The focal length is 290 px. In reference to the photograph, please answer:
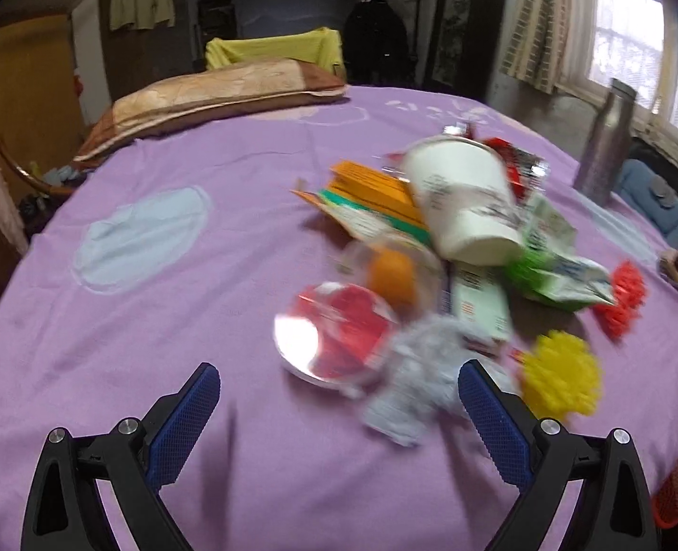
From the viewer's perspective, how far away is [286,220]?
241mm

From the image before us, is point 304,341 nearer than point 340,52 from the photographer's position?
Yes

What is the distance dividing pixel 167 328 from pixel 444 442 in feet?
0.562

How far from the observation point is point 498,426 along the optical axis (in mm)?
73

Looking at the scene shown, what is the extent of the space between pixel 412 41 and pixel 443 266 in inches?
102.61

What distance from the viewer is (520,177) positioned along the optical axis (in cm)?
21.6

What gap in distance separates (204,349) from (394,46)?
102.99 inches

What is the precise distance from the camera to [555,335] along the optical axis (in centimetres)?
10.9

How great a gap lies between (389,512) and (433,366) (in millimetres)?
69

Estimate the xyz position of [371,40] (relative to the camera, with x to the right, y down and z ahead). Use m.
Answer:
(0.260, -1.927, 1.824)

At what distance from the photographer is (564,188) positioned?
31.4 centimetres

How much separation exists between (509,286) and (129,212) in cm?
35.9

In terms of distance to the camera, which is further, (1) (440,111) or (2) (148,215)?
(1) (440,111)

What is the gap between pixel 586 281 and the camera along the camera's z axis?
0.130 m

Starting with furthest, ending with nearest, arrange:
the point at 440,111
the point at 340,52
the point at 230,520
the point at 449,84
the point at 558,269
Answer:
the point at 449,84
the point at 340,52
the point at 440,111
the point at 558,269
the point at 230,520

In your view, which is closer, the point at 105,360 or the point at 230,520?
the point at 230,520

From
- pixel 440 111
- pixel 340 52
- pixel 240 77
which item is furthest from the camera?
pixel 340 52

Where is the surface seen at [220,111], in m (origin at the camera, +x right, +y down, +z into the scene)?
(-0.234, -0.324, 0.480)

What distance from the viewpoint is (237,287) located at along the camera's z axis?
0.614ft

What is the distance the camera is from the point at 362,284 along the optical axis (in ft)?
0.525

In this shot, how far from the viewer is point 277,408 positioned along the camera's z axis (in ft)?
0.432

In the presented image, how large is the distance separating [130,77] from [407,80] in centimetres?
226.9

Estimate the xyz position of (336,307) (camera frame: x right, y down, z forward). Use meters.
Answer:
(-0.001, 0.016, 0.143)
